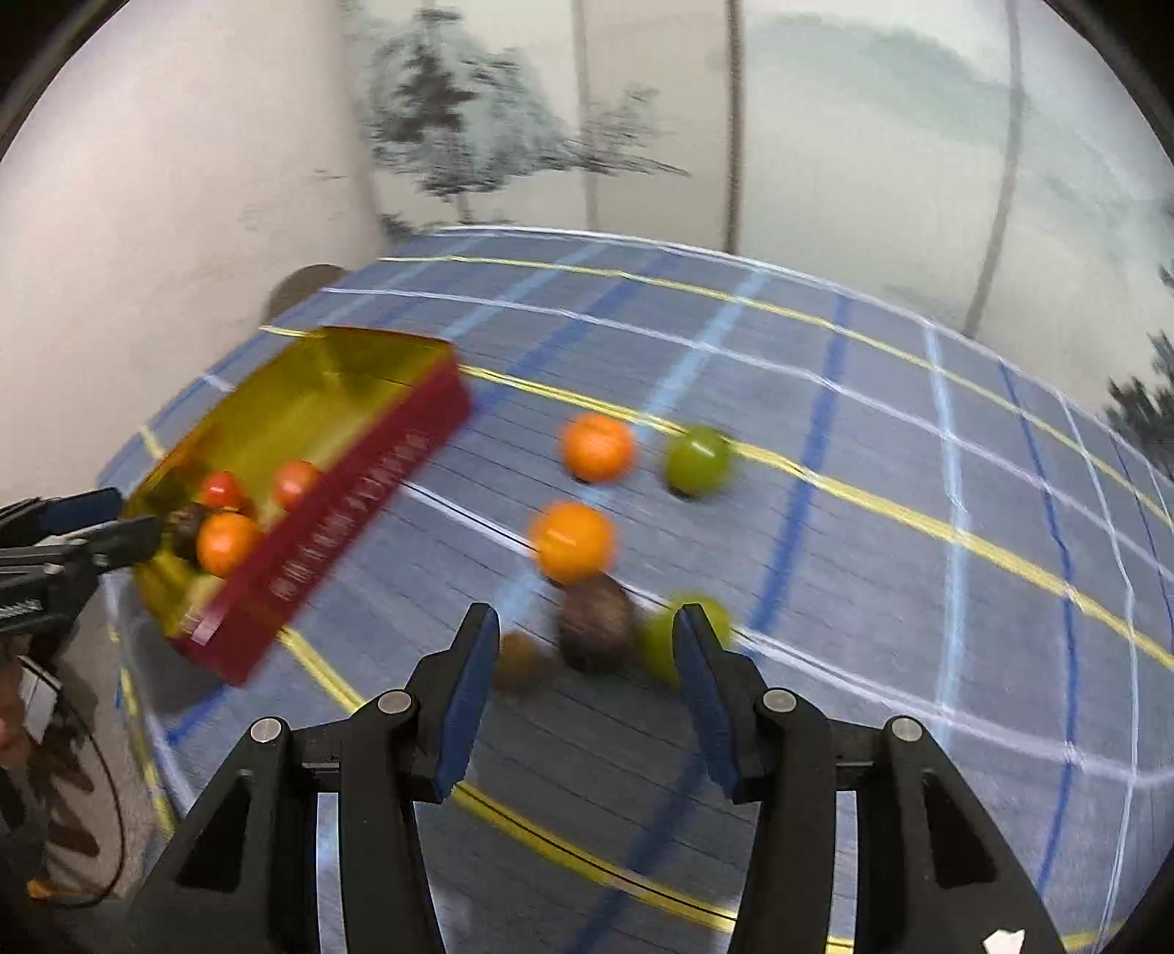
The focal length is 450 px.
- the green fruit at <698, 461> grip opening: 3.3 centimeters.
- nearest to cam (the green fruit at <698, 461>|the dark fruit at <596, 617>): The dark fruit.
